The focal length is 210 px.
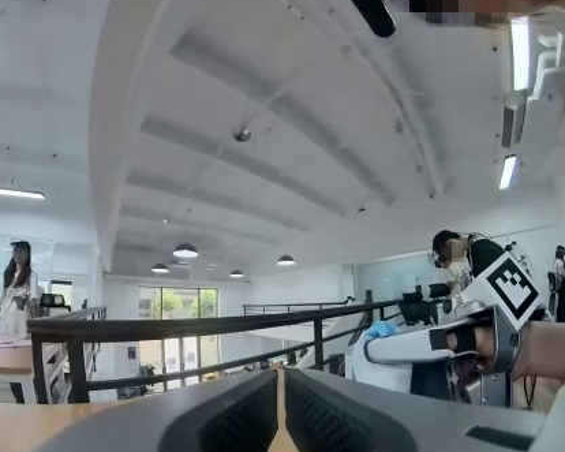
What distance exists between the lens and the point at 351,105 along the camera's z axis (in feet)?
9.380

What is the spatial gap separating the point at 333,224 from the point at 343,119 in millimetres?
4097

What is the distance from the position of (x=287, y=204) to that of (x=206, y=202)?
2.232 m

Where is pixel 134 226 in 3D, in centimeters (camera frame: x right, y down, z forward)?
(-447.3, -14.8, 555.1)

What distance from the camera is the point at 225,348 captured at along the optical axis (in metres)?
7.198

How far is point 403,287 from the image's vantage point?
5339 mm

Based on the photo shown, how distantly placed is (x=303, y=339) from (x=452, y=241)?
662.0cm

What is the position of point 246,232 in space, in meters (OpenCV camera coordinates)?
(-1.243, 0.220, 7.072)

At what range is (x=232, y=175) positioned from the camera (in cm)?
453.6

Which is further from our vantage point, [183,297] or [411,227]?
[183,297]

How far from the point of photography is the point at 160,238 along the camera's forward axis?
21.059ft

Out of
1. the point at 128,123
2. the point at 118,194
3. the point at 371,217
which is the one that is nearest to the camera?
the point at 128,123

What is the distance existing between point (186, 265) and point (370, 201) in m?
6.696

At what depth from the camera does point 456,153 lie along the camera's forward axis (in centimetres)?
337.7

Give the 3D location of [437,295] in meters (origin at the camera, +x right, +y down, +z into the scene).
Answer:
(1.943, 0.794, 2.119)

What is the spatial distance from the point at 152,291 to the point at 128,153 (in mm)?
5359

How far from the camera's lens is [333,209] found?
6.096 m

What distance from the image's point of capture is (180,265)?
705.1cm

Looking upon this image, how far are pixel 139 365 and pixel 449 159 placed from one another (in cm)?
1090.0

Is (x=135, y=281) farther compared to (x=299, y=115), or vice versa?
(x=135, y=281)

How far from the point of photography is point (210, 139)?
139.67 inches

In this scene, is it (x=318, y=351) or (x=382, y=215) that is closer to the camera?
(x=318, y=351)

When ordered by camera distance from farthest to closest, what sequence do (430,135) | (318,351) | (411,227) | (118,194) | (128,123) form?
(411,227), (118,194), (430,135), (128,123), (318,351)
